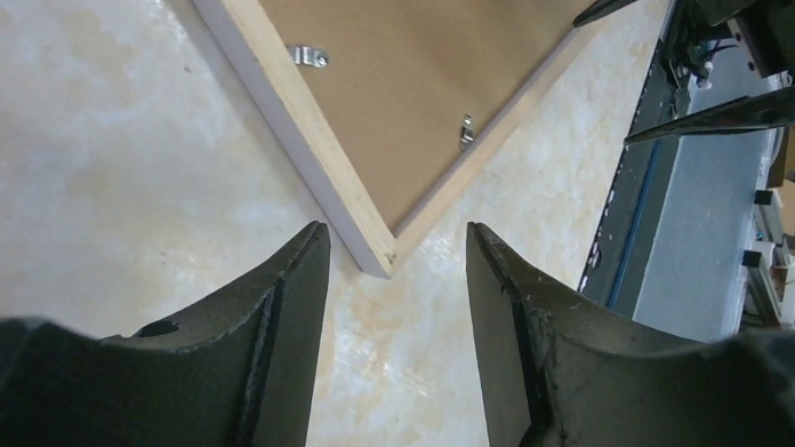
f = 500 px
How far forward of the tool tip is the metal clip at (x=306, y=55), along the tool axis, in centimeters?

10.0cm.

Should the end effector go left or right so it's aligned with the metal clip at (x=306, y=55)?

Left.

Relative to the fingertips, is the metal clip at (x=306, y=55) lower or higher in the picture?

Higher.

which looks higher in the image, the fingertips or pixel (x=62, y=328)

The fingertips.

